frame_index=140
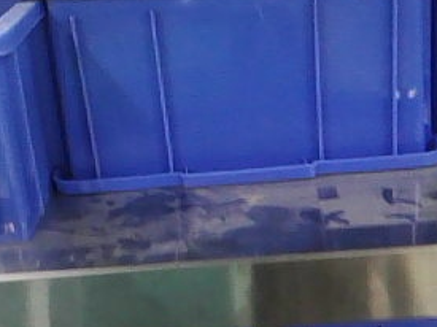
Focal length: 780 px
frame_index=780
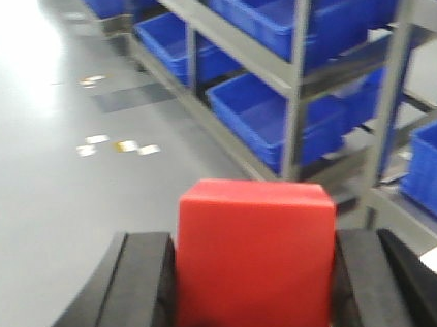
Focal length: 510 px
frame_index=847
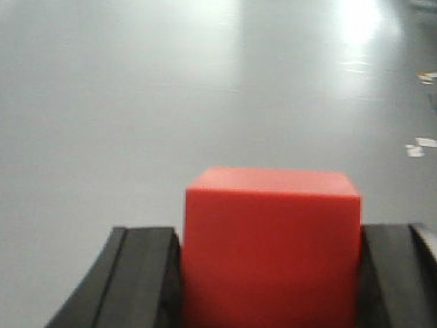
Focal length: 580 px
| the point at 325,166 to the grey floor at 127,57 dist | 99.7 cm. |
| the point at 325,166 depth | 182.2 cm. |
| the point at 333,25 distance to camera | 266.0 cm. |
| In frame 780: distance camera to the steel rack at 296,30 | 122.2 cm. |
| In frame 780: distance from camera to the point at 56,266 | 151.2 cm. |
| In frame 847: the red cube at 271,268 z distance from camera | 10.7 cm. |
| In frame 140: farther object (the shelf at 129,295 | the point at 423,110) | The point at 423,110. |
